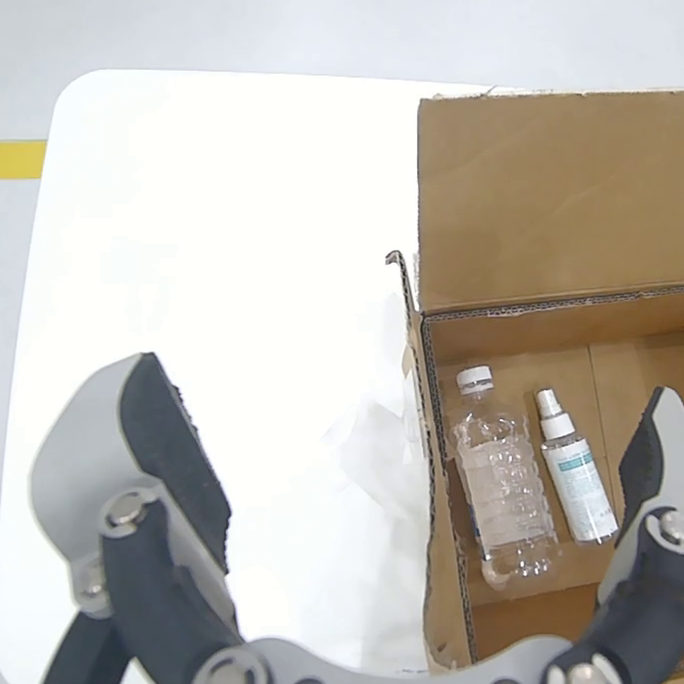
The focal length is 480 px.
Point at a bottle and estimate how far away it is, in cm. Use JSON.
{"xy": [592, 522], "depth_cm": 40.6}
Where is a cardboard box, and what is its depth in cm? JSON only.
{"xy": [605, 248], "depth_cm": 28.2}
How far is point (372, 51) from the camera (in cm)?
120.6
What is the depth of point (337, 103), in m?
0.49
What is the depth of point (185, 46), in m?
1.15
